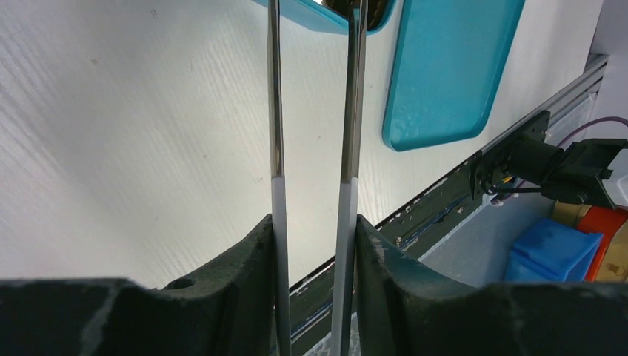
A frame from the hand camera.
What's the forward offset of the box at (x=318, y=15) from the fingertips along the tool axis? -> Around 4.4 inches.
Does the ray from the fingers go within 1 inch of the box at (x=318, y=15)? -> No.
